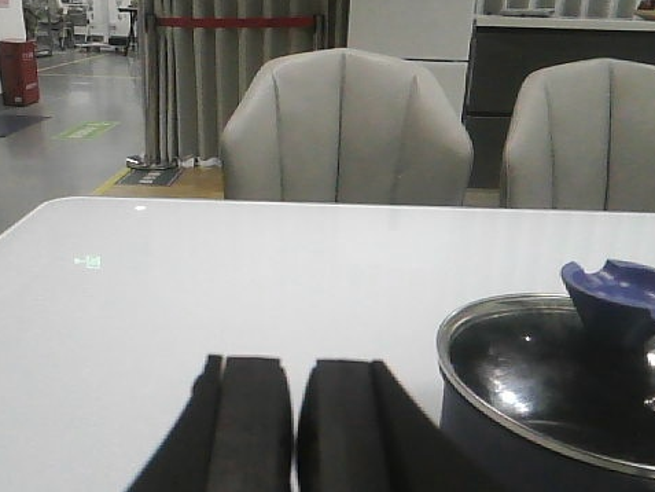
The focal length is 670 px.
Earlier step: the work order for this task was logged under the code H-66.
Operator: depth check: the surface at <118, 469> beyond the pot at pixel <549, 462>? Answer in JSON.
Robot: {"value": true}
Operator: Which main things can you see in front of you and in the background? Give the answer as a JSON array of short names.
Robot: ["white table", "upholstered chairs", "dark round vessel with metal rim", "blue object", "black gripper fingers", "grey curtain", "red barrier belt", "red box"]
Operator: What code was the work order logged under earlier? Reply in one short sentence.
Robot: The work order was logged under the code H-66.
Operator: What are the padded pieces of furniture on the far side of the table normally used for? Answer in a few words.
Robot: Sitting on
Operator: Give me the range from the camera to the surface at <453, 393>. Answer in cm. Answer in JSON.
Robot: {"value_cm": 33.2}
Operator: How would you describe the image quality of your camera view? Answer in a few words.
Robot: Slightly soft and grainy, evenly lit
